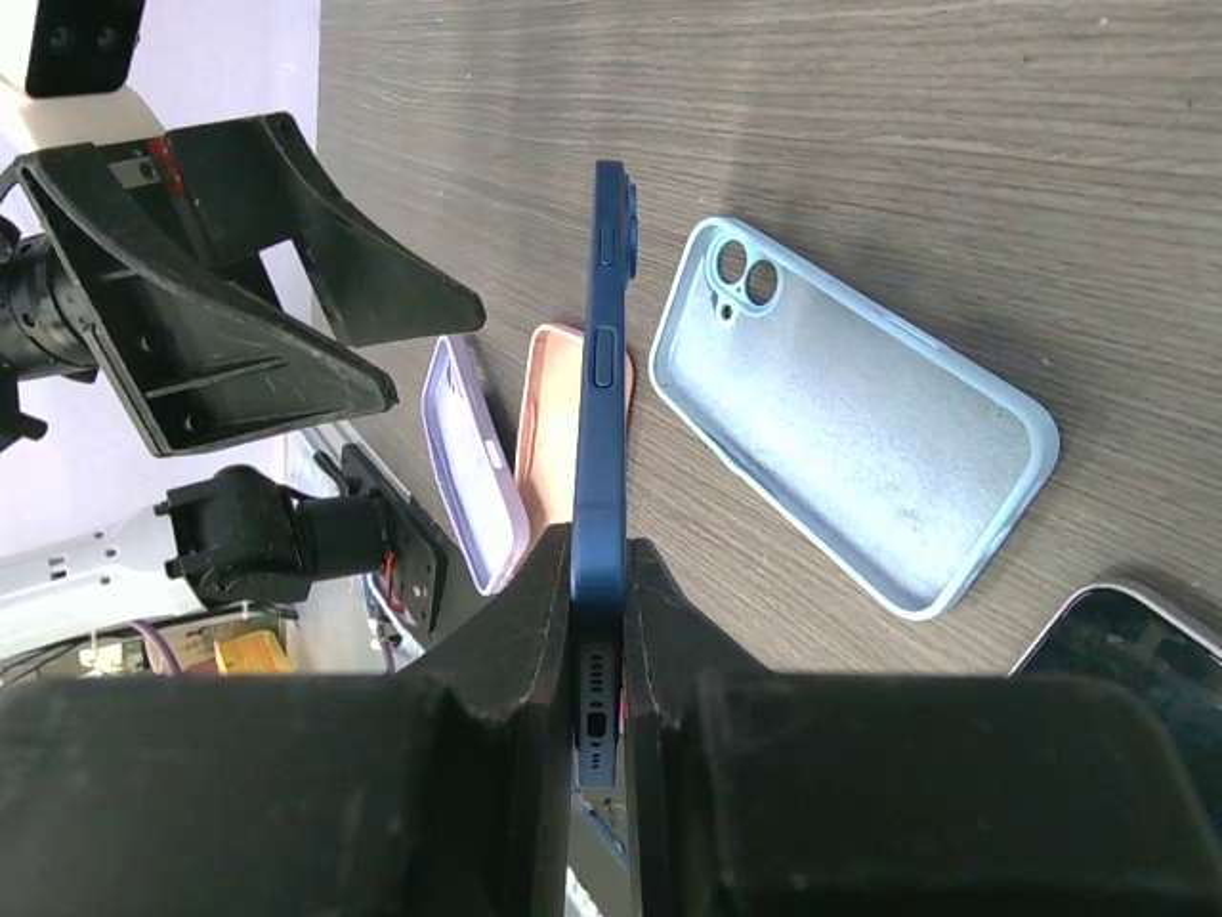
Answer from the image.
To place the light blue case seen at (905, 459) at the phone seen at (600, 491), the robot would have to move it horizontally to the left in the image.
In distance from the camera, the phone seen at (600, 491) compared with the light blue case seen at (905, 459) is closer.
